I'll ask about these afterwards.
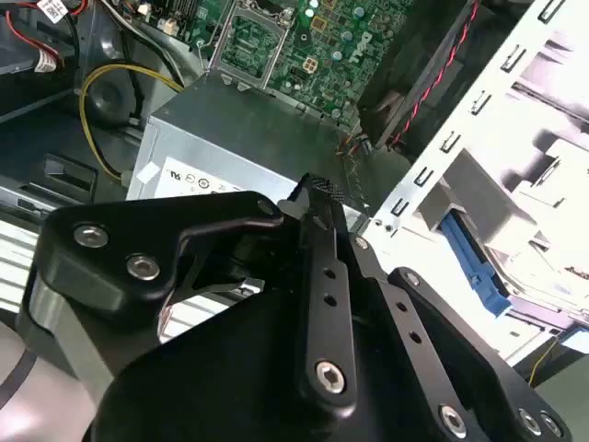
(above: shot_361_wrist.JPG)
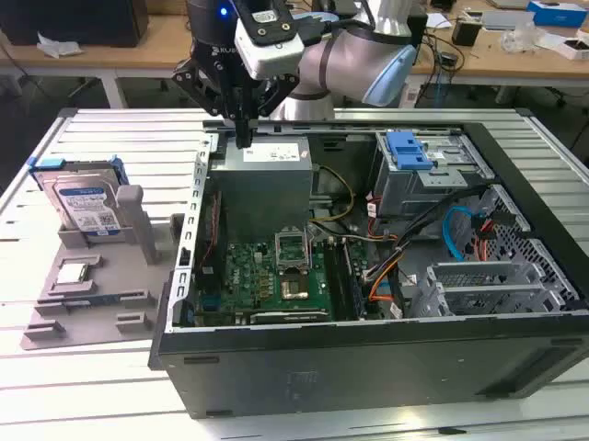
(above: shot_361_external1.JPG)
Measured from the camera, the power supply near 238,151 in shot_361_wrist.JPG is 214 mm away.
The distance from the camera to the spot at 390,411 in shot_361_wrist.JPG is 70 mm.
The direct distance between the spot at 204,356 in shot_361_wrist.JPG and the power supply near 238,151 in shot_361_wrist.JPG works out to 163 mm.
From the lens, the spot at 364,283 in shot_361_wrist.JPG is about 104 mm away.
